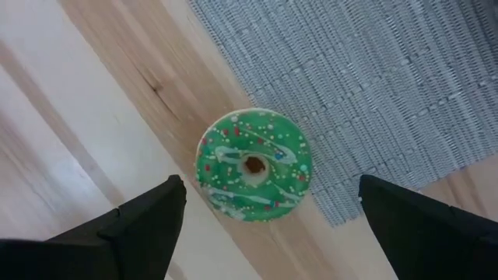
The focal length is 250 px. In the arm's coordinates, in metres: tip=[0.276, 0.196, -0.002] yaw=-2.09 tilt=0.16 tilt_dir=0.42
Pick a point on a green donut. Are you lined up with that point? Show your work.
Green donut: at (253, 166)
Where the gripper would land: (274, 184)
Error right in the picture: about -0.008 m
Error up in the picture: about 0.010 m
Picture right, in the arm's axes = (cos(yaw), sin(yaw)) = (cos(-2.09), sin(-2.09)) = (-0.496, -0.868)
Picture up, in the arm's axes = (-sin(yaw), cos(yaw)) = (0.868, -0.496)
Move = error right * picture right + error up * picture up = -0.008 * (-0.496, -0.868) + 0.010 * (0.868, -0.496) = (0.013, 0.002) m
New position = tip + move = (0.276, 0.196) + (0.013, 0.002) = (0.289, 0.198) m
Length of the move = sqrt(0.013^2 + 0.002^2) = 0.013 m
Lined up (within 0.02 m)? 0.013 < 0.02, so yes
